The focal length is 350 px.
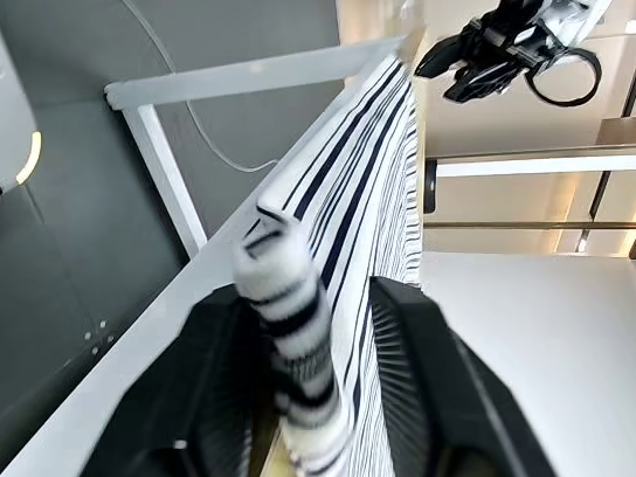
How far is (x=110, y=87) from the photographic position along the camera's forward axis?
0.887 meters

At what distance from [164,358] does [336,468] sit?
0.052 metres

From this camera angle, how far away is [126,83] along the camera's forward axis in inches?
33.91

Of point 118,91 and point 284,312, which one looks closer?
point 284,312

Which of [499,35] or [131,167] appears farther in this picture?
[131,167]

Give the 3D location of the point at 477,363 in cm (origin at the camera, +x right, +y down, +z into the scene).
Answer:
(2.8, 2.2, 6.1)

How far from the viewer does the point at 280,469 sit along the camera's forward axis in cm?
7.6

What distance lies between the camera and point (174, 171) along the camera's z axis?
1022mm

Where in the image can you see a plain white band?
(104, 394)

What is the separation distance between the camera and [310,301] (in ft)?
0.238

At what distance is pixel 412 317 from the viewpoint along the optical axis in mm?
64

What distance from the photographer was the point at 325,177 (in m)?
0.135

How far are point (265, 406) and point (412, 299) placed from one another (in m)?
0.038

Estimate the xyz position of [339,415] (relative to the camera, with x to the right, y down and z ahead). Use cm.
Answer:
(0.5, 4.2, 8.1)

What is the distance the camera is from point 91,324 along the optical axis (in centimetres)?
82.8

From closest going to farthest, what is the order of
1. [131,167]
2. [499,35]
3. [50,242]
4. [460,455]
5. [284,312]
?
[460,455] < [284,312] < [499,35] < [50,242] < [131,167]
